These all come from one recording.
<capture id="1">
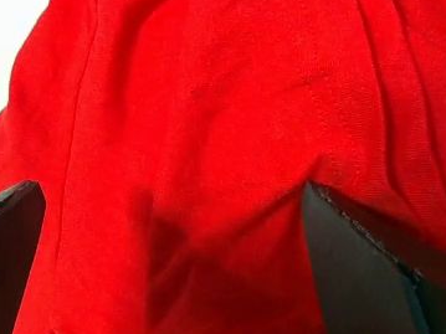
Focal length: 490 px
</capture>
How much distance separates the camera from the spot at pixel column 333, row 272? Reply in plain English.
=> Around 12.3cm.
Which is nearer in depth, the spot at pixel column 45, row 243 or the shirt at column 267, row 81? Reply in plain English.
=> It's the shirt at column 267, row 81.
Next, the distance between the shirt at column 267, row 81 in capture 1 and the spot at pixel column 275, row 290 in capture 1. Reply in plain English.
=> 6.6cm
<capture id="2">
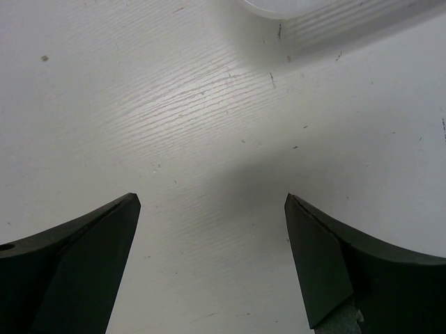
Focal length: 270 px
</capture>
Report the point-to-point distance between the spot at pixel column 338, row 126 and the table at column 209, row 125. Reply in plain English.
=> Straight line: 12.6cm.
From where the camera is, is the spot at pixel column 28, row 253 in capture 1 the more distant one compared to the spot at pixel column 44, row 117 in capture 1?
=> No.
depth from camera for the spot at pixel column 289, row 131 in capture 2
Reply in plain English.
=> Around 26.9cm.
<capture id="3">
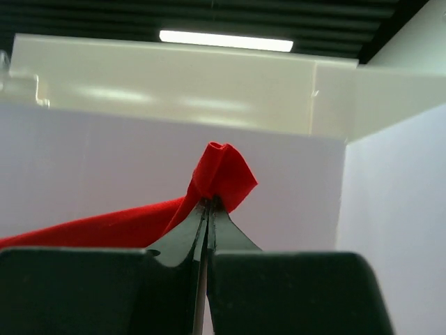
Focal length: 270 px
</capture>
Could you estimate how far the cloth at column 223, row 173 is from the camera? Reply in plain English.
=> 14.7cm, roughly.
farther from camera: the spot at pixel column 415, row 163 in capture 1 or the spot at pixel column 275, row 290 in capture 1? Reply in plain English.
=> The spot at pixel column 275, row 290 in capture 1, it's more distant.
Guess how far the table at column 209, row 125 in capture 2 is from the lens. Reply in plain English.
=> It's about 27.3cm away.
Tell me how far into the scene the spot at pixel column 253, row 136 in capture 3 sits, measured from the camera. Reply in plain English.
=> 84.5cm from the camera.
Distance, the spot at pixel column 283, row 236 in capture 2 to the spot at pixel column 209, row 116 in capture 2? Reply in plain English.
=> I'd say 14.6cm.
